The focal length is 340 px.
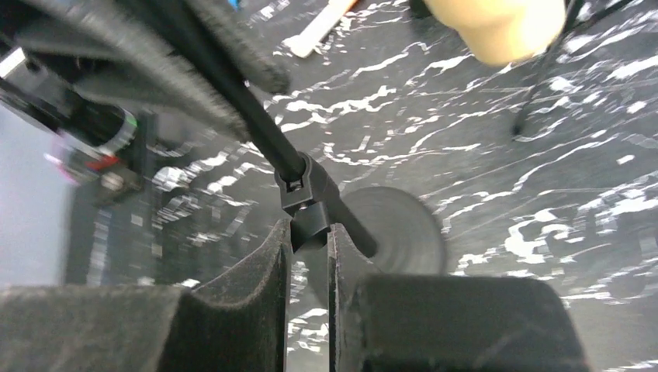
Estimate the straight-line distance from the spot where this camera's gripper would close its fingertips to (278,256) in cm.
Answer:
5.0

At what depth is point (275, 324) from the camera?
0.07m

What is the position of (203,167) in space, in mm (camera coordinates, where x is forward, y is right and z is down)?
(377, -141, -24)

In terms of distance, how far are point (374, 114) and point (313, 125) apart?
0.213 feet

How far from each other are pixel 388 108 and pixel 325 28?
0.15m

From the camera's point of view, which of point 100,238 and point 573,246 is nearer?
point 573,246

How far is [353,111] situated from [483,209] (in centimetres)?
15.9

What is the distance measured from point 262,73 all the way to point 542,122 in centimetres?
27.2

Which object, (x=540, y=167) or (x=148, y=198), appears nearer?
(x=540, y=167)

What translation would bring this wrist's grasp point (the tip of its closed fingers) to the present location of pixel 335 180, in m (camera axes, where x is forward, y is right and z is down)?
(0.167, 0.013, -0.026)

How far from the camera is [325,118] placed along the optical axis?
1.155ft

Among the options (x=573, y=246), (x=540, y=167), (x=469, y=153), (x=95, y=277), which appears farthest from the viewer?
(x=95, y=277)

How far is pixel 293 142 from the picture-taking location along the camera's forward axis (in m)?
0.35

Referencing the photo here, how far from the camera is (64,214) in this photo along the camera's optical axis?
0.42 metres

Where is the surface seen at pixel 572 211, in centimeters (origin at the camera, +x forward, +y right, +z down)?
(24.2, 17.7, 1.6)

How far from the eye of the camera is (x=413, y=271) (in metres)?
0.26

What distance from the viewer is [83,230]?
0.40 m

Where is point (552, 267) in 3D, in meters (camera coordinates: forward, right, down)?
(0.231, 0.155, 0.054)

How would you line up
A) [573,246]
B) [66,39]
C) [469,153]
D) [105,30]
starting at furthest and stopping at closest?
1. [469,153]
2. [573,246]
3. [66,39]
4. [105,30]

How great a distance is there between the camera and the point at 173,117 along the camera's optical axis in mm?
434

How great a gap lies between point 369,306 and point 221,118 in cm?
7.2

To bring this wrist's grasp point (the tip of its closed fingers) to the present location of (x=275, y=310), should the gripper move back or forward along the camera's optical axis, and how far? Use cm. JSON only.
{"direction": "back", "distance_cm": 7.4}

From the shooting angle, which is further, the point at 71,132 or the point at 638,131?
the point at 71,132

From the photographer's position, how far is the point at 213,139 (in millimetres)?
391

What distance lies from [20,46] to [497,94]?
32.1 cm

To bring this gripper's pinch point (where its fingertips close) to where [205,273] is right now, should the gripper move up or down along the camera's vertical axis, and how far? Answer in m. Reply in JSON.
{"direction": "down", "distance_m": 0.062}

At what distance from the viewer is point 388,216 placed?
28.4 centimetres
